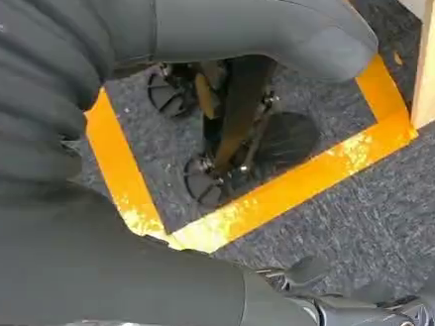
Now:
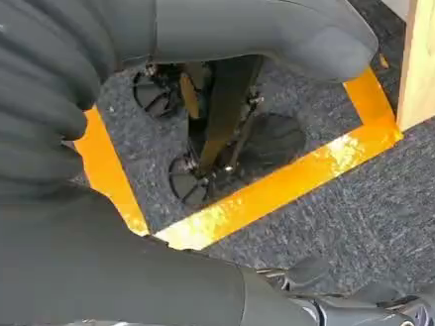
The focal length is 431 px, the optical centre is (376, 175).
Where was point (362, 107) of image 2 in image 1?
[376, 105]
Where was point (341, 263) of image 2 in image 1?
[356, 262]
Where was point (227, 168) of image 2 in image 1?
[242, 168]
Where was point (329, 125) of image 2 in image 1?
[343, 123]
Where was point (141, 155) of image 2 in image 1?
[156, 155]
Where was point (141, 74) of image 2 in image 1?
[155, 75]
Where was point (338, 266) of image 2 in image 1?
[353, 265]
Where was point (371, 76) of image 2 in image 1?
[384, 74]
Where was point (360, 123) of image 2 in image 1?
[374, 121]
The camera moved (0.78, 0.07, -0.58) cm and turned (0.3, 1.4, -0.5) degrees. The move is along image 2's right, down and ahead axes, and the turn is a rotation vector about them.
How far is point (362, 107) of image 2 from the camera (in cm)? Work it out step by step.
Same point in image 1: (376, 105)
Lens distortion: small
With the camera's turn undone = (376, 105) rotated by (-0.3, -1.4, 0.5) degrees = (366, 107)
Parallax in x = 366 - 362 = 4 px, too small to triangulate
Estimated depth ≈ 79.9 cm
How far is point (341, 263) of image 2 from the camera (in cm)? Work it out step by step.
Same point in image 1: (356, 262)
Lens distortion: small
With the camera's turn undone = (356, 262) rotated by (-0.3, -1.4, 0.5) degrees = (345, 264)
Parallax in x = 345 - 341 = 4 px, too small to triangulate
Estimated depth ≈ 72.2 cm
